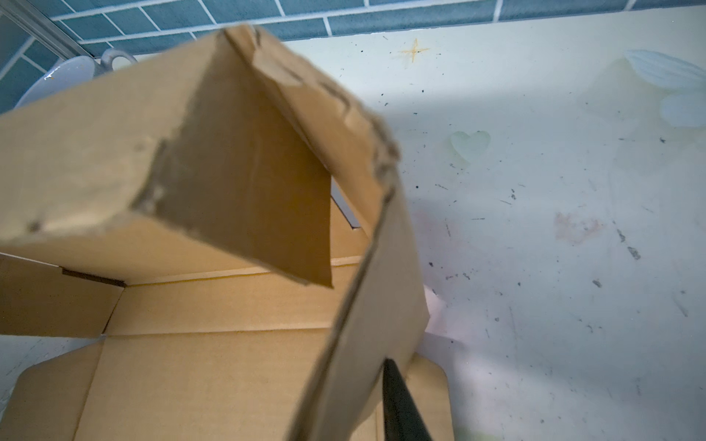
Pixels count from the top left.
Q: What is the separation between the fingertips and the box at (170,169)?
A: The fingertips are 86 millimetres from the box at (170,169).
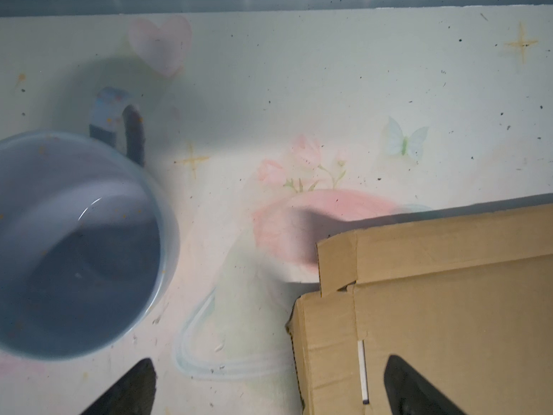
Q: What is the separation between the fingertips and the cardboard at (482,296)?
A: The fingertips are 252 millimetres from the cardboard at (482,296).
